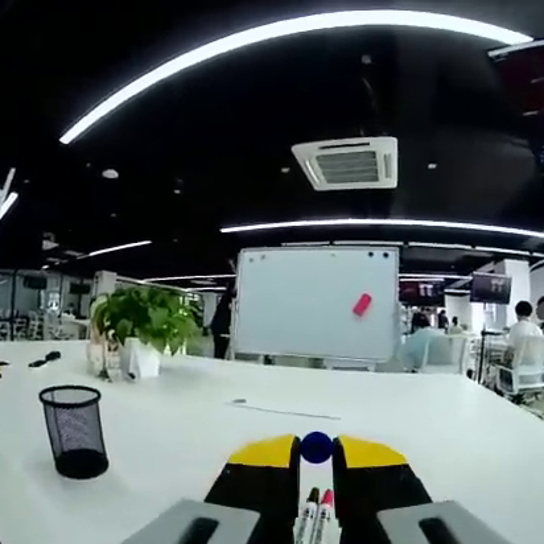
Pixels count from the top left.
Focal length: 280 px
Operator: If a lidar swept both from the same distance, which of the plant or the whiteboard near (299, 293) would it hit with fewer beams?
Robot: the plant
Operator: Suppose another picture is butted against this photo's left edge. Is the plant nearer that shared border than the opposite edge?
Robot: yes
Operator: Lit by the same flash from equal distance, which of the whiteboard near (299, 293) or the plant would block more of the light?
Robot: the whiteboard
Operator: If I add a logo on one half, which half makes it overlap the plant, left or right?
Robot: left
